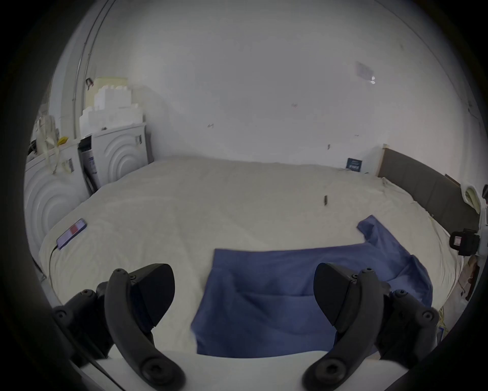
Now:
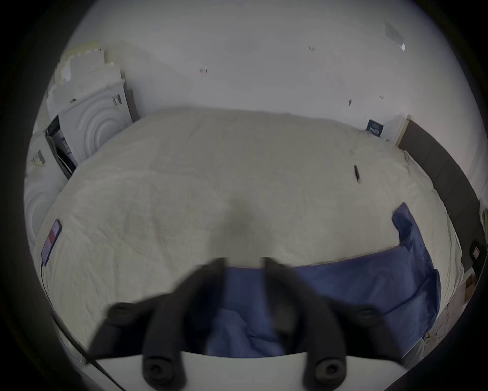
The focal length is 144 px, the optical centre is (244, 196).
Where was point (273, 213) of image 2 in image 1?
[256, 224]
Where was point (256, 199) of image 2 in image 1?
[246, 216]
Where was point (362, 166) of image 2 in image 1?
[332, 195]
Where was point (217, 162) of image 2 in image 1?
[221, 196]
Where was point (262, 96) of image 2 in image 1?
[256, 149]
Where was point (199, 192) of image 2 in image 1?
[209, 212]
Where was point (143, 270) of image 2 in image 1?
[167, 252]
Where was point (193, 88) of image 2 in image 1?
[201, 140]
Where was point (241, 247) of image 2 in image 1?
[235, 240]
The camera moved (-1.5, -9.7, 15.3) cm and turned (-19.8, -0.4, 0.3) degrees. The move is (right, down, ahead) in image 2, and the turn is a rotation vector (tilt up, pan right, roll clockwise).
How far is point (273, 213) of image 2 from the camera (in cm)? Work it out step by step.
In image 1: (256, 224)
Lens distortion: small
With the camera's turn undone = (256, 224) rotated by (19.8, 0.4, -0.3) degrees = (257, 174)
Disparity in y = 174 − 213 = -39 px
Pixels from centre = 174 − 196 = -22 px
Depth = (focal length × move down − pixels from centre × move ahead) ÷ disparity = (144 × (-9.7) − (-22) × 15.3) ÷ (-39) = (-1396.8 − (-336.6)) ÷ (-39) = -1060.2 ÷ (-39) = 27.2 cm
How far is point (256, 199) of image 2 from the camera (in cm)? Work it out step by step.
In image 1: (246, 216)
Lens distortion: small
With the camera's turn undone = (246, 216) rotated by (19.8, 0.4, -0.3) degrees = (247, 166)
Disparity in y = 166 − 199 = -33 px
Pixels from centre = 166 − 196 = -30 px
Depth = (focal length × move down − pixels from centre × move ahead) ÷ disparity = (144 × (-9.7) − (-30) × 15.3) ÷ (-33) = (-1396.8 − (-459)) ÷ (-33) = -937.8 ÷ (-33) = 28.4 cm
